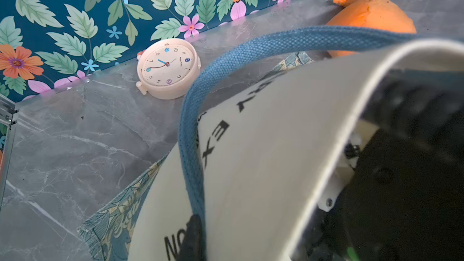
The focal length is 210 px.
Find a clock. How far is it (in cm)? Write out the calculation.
Pixel: (168, 69)
Edge pixels: (166, 99), (170, 39)
Size in the image = √((170 - 166)² + (99 - 39)²) = 60 px
Physical size ≈ 12.9 cm
Depth = focal length × physical size / size in the image = 210 × 12.9 / 60 = 45.1 cm
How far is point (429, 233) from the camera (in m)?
0.061
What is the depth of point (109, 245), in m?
0.298
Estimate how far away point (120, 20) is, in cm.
43.5
